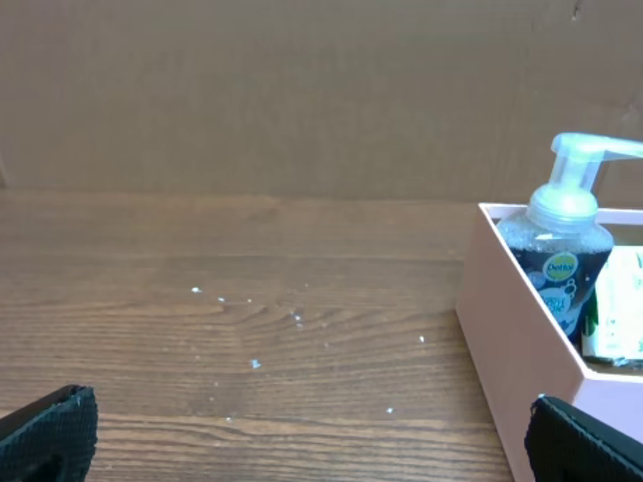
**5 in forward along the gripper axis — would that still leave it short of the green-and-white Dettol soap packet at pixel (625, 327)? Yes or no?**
Yes

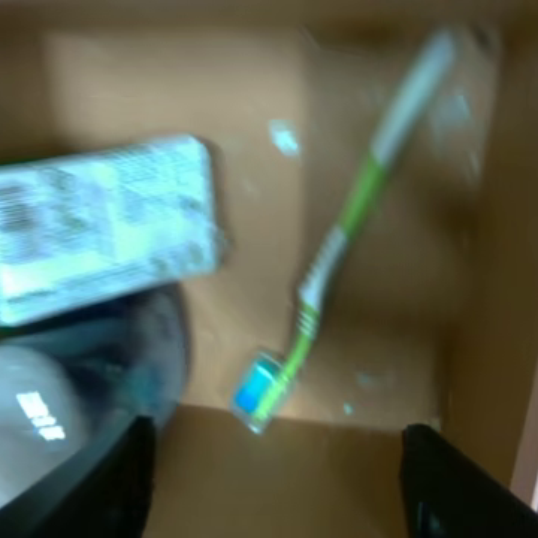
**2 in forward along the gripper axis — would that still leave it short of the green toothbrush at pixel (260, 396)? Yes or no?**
Yes

